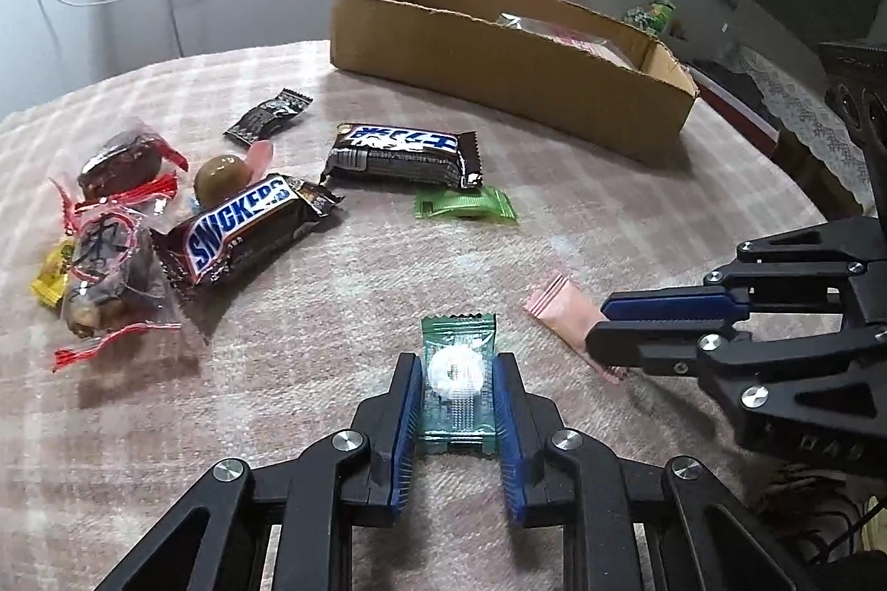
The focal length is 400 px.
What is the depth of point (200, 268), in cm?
12.1
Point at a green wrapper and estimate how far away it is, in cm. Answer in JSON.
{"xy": [487, 205], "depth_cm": 18.0}
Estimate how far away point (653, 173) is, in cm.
24.6
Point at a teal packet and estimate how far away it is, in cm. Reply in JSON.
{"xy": [458, 347], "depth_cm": 12.3}
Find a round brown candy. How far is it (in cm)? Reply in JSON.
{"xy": [222, 176], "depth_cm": 15.0}
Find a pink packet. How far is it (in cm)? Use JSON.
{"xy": [559, 307], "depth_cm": 15.6}
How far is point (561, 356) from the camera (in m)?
0.141
